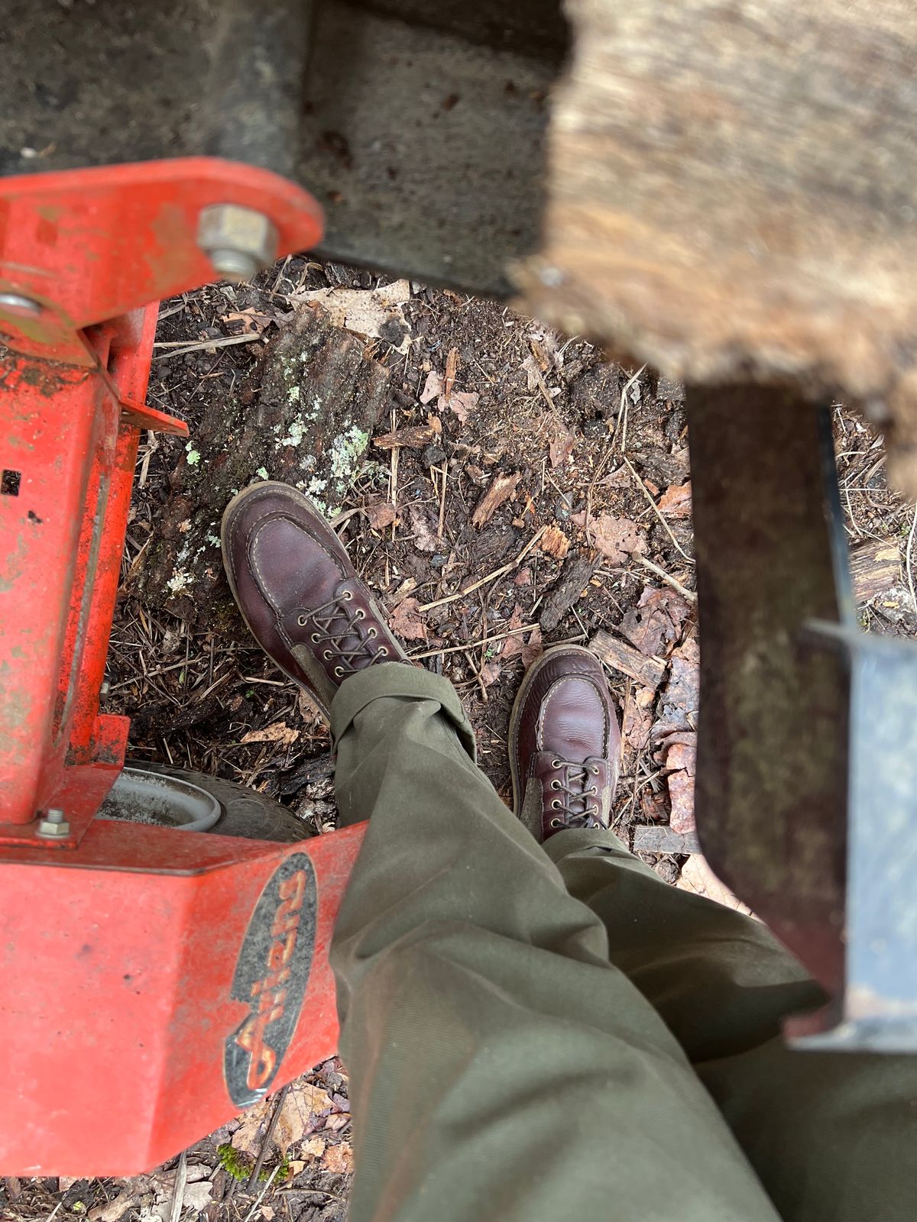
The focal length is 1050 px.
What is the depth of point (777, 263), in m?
0.43
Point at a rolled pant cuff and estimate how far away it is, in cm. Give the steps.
Pixel: (397, 688)
Endpoints: (338, 690), (464, 709)
Size in pixels = √((464 − 338)² + (709 − 690)²) = 127 px
Actual size ≈ 11.2 cm
Distance from the camera = focal length × actual size / size in pixels = 1050 × 11.2 / 127 = 92.6 cm
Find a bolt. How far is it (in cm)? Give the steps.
Pixel: (236, 240)
Endpoints: (201, 215), (270, 263)
Size in pixels = √((270 − 201)² + (263 − 215)²) = 84 px
Actual size ≈ 3.5 cm
Distance from the camera = focal length × actual size / size in pixels = 1050 × 3.5 / 84 = 43.8 cm
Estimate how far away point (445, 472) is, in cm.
102.1
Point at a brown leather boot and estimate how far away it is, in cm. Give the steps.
Pixel: (302, 592)
Endpoints: (244, 489), (351, 672)
Size in pixels = √((351 − 244)² + (672 − 489)²) = 212 px
Actual size ≈ 20.0 cm
Distance from the camera = focal length × actual size / size in pixels = 1050 × 20.0 / 212 = 99.1 cm
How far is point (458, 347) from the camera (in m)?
1.01
